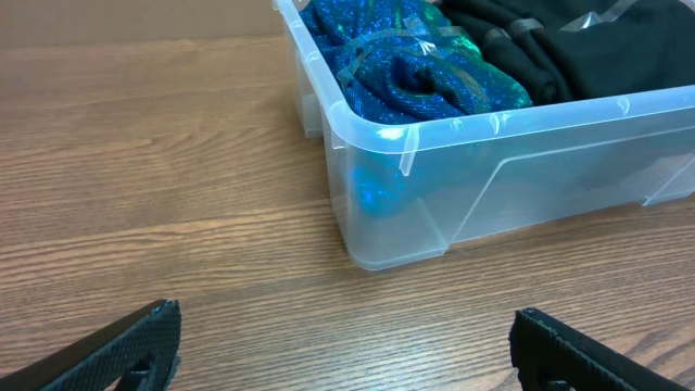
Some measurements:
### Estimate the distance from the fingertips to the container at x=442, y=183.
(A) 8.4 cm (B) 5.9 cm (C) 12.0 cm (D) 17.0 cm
(C)

